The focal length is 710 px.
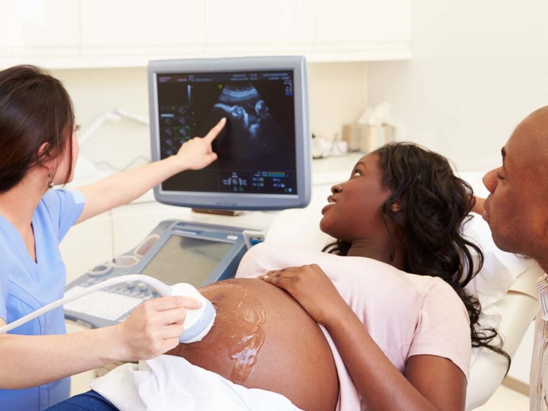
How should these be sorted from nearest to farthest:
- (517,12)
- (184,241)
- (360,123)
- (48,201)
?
(48,201) < (184,241) < (517,12) < (360,123)

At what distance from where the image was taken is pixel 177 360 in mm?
1226

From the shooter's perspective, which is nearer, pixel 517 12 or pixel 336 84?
pixel 517 12

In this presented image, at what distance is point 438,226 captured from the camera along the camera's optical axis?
1702 millimetres

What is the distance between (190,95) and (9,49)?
54.0 inches

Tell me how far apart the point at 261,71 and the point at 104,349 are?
0.99 meters

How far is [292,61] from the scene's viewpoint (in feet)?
6.10

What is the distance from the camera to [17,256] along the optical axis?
1.45 metres

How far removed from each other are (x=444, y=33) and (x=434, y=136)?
0.51 metres

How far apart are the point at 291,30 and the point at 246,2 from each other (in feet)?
0.89

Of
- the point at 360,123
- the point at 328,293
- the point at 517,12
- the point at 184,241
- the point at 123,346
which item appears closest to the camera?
the point at 123,346

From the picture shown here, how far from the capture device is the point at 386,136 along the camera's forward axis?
3995mm

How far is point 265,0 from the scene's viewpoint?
3.46m

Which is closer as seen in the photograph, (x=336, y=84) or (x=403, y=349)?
(x=403, y=349)

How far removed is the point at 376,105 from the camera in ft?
13.7

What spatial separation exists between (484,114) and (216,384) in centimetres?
243

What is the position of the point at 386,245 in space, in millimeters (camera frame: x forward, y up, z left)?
(1736, -97, -274)

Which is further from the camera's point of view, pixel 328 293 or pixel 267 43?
pixel 267 43

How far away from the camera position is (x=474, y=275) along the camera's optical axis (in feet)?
5.69

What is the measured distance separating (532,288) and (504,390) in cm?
132

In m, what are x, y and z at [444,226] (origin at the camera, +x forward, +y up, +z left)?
(1.72, -0.05, -0.41)

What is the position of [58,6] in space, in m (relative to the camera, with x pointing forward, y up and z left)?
(3.05, 0.85, 0.93)

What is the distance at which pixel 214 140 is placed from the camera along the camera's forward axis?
2.00 meters
